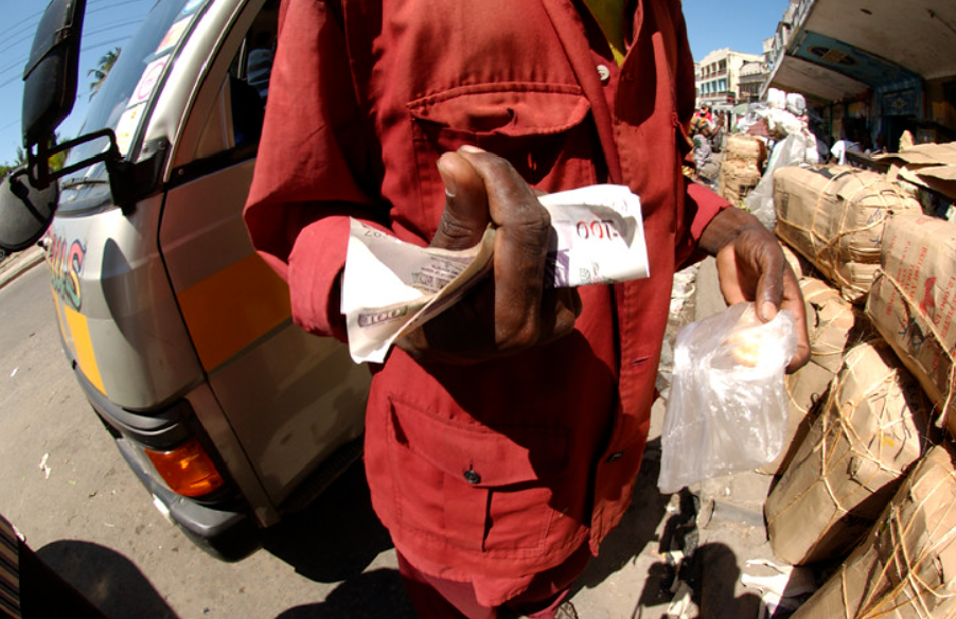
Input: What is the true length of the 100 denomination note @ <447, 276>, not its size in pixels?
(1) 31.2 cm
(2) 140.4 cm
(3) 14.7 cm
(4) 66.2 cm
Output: 3
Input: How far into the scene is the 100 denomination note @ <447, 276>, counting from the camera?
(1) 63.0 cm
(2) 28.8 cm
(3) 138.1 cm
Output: 2
